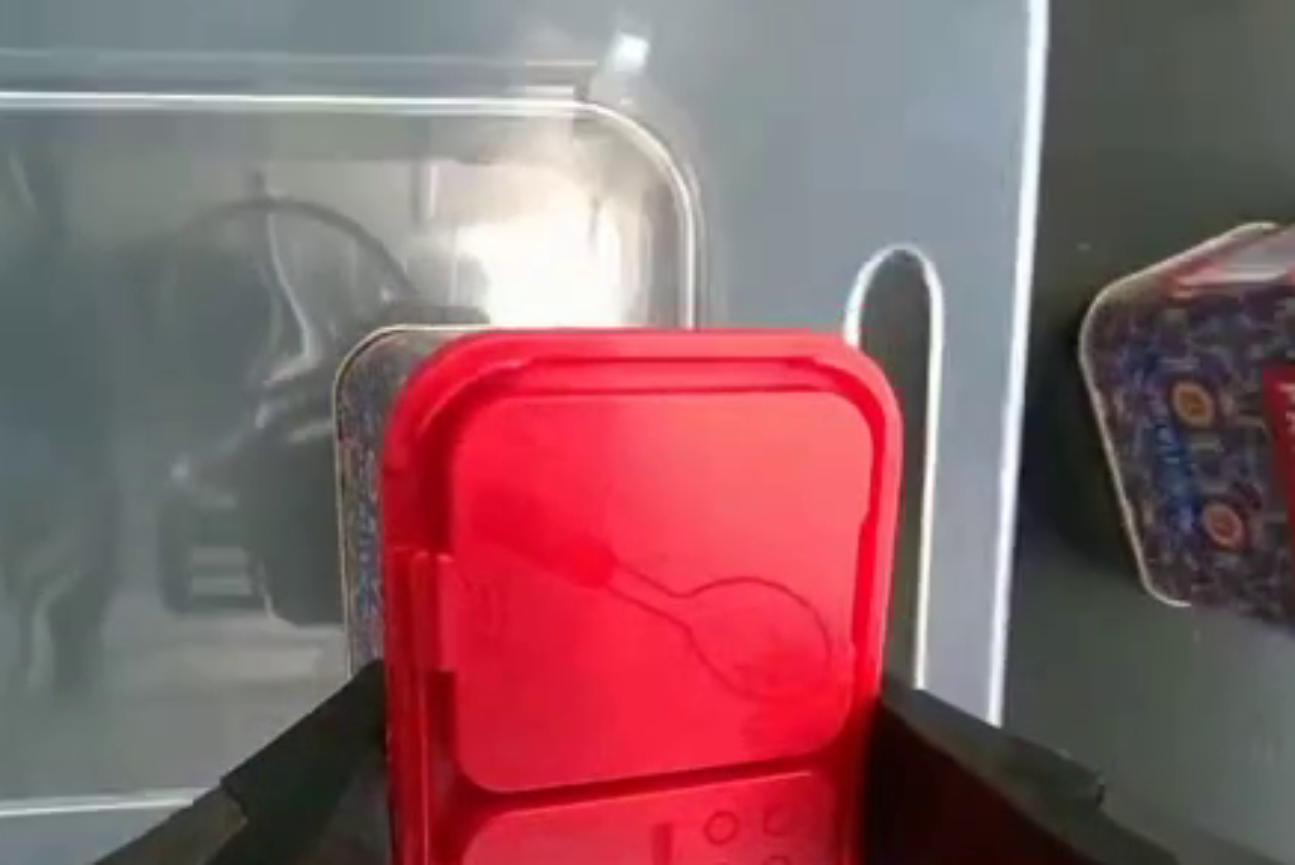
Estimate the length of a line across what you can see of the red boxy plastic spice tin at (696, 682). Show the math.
True span ≈ 4.5 cm
Edge pixels: (390, 682), (877, 682)
Span in pixels = 877 − 390 = 487 px
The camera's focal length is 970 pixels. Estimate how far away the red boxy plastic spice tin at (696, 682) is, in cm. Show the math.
Distance from the camera = focal length × true span / span in pixels = 970 × 4.5 / 487 = 9.0 cm
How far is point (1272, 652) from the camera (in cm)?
19.4
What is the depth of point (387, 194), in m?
0.157
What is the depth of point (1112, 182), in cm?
17.3
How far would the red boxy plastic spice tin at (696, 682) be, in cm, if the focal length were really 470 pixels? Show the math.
Distance from the camera = focal length × true span / span in pixels = 470 × 4.5 / 487 = 4.3 cm
